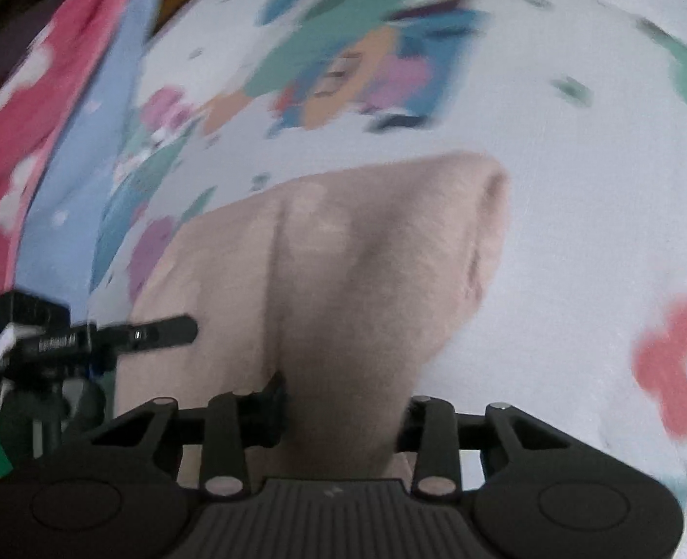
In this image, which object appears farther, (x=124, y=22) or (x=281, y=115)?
(x=124, y=22)

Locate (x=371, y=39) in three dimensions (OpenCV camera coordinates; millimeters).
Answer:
(36, -287, 365)

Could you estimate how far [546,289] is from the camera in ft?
0.51

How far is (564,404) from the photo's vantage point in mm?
131

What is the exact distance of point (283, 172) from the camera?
34.4 cm

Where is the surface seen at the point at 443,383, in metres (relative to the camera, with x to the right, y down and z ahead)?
(0.050, 0.051, 0.170)

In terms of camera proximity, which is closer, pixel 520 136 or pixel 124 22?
pixel 520 136

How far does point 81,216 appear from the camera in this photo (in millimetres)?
615

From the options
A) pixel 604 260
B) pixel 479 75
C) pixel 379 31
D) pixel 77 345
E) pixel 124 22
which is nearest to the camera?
pixel 604 260

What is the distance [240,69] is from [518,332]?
748 millimetres

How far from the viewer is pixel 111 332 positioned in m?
0.19

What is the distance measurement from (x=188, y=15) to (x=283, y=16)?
22.7 centimetres

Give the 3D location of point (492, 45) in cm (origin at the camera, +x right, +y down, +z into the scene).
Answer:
(12.7, -19.8, 24.1)

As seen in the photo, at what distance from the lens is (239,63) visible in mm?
696

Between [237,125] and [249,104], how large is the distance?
0.04m

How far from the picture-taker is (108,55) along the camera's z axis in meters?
0.54

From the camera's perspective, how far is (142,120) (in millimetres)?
644

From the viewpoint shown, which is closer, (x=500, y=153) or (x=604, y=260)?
(x=604, y=260)

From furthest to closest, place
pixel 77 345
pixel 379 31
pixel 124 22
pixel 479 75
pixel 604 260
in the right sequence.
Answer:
pixel 124 22 → pixel 379 31 → pixel 479 75 → pixel 77 345 → pixel 604 260

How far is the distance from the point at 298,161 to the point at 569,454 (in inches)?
12.88

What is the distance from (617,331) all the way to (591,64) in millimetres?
190

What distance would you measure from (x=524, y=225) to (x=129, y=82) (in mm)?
798

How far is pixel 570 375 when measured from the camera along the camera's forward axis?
0.13 metres
